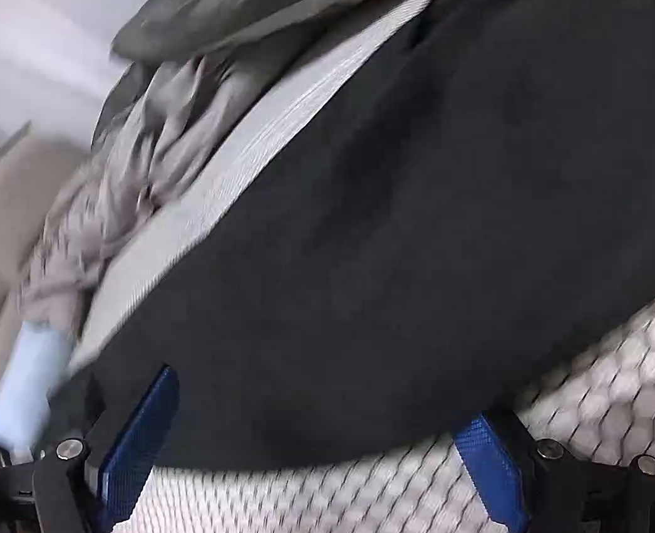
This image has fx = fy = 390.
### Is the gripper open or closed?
It's open.

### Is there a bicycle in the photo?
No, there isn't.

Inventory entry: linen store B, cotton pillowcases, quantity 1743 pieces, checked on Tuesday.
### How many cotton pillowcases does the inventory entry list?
The entry lists 1743 pieces.

### In terms of depth, which comes first from the camera: the spot at pixel <12, 76> or the spot seen at <31, 377>?
spot seen at <31, 377>

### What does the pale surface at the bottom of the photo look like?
It is a whitish surface with a dark, net-like pattern.

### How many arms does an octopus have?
Eight arms

### How far from the camera would you say the spot at pixel <57, 63> is in m? Round it. Number only.
1.3

